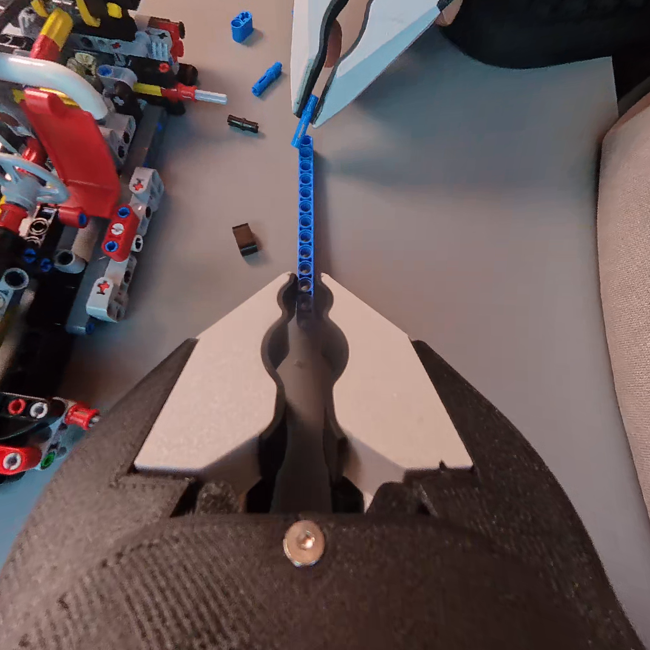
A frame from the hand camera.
| farther of the part-built car model @ (32, 174) and the long blue holed beam @ (305, 205) | The long blue holed beam |
| point-to-point distance the black pin @ (242, 123)–the long blue holed beam @ (305, 205) | 59 millimeters |
| the black pin @ (242, 123) depth | 171 millimeters |
